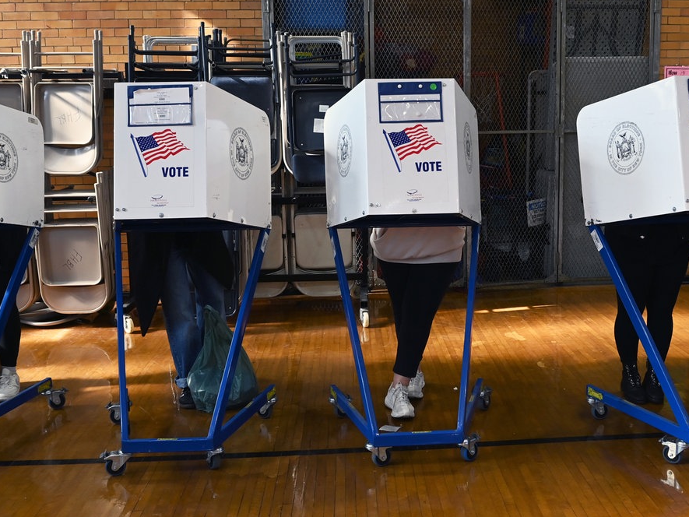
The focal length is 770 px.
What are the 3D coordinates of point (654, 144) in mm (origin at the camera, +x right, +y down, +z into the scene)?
(1111, -409, 2680)

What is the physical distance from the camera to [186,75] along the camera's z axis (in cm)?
531

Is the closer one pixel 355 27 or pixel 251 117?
pixel 251 117

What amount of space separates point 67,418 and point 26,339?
67.1 inches

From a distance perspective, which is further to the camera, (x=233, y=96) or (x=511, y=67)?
(x=511, y=67)

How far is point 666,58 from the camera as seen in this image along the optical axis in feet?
19.6

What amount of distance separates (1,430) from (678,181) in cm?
291

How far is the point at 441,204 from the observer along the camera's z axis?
8.68 feet

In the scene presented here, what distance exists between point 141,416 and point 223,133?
1.46 metres

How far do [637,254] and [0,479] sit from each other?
8.57ft

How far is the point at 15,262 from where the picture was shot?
3.58 metres

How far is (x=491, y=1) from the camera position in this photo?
19.6ft

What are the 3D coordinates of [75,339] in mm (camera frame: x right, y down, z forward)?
(-1677, 504, 5035)

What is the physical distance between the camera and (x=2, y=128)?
3.11 meters

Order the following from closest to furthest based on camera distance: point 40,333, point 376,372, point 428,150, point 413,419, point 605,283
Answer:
point 428,150 → point 413,419 → point 376,372 → point 40,333 → point 605,283

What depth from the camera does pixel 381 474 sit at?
2804 millimetres

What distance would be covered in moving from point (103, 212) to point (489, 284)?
2.94m

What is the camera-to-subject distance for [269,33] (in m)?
5.81

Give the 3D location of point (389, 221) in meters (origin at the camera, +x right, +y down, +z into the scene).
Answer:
(0.16, -0.13, 2.77)

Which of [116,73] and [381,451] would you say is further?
[116,73]

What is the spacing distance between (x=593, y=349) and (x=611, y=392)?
907mm

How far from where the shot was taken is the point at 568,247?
6205 mm

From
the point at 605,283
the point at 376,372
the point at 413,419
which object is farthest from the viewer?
the point at 605,283
